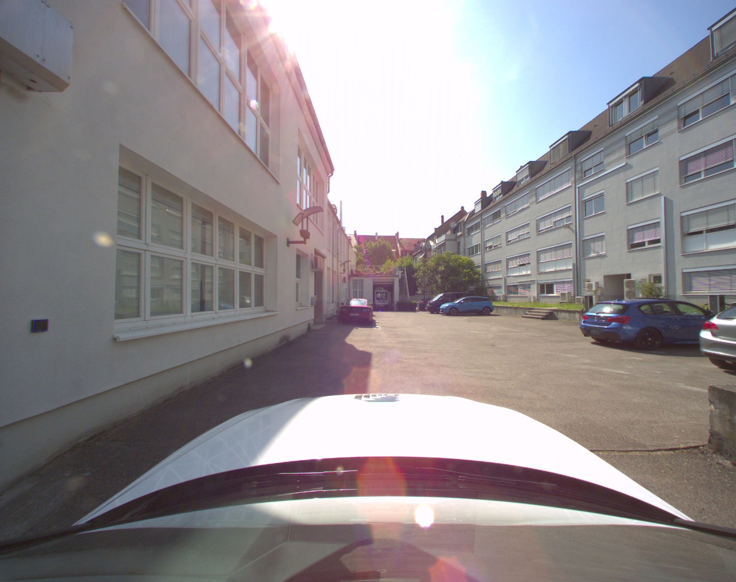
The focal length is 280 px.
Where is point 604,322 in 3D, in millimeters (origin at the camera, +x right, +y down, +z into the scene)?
(6911, 985, 8206)

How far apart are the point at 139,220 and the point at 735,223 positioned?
74.0 ft

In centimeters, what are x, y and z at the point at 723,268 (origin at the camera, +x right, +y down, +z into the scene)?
(1724, -100, 1356)

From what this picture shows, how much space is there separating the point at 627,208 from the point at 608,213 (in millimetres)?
1305

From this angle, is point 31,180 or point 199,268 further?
point 199,268

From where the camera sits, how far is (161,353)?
362 cm

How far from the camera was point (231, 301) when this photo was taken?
652 cm

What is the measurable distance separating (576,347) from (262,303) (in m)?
9.14

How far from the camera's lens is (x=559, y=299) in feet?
78.9

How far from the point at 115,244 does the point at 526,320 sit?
18.8 m

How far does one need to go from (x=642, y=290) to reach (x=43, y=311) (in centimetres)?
1963

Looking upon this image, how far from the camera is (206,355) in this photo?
4.56 meters

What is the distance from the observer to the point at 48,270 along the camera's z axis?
2380mm

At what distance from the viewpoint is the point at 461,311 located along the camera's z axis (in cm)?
2209

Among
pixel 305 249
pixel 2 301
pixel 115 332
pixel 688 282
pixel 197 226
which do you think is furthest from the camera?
pixel 688 282

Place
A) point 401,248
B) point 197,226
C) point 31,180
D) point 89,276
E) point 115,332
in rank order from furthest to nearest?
point 401,248, point 197,226, point 115,332, point 89,276, point 31,180

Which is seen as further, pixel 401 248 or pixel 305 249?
pixel 401 248

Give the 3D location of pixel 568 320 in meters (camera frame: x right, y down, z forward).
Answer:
(11.42, 1.79, 16.12)

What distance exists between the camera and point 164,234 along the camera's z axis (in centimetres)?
449

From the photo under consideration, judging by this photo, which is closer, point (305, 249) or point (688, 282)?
point (305, 249)

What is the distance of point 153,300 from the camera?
3.98 meters

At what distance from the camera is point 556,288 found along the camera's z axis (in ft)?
80.3

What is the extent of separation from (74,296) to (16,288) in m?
0.43
